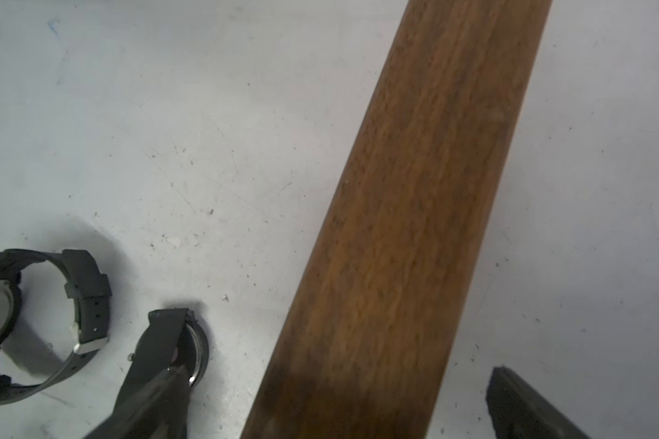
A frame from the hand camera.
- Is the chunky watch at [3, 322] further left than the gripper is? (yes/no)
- yes
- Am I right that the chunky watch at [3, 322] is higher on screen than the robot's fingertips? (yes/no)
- yes
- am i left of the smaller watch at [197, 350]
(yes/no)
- no
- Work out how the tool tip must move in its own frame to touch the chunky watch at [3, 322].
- 19.3 cm left, 4.5 cm down, 6.8 cm forward
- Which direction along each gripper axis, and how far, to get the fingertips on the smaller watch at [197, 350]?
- 7.6 cm left, 4.9 cm down, 5.4 cm forward
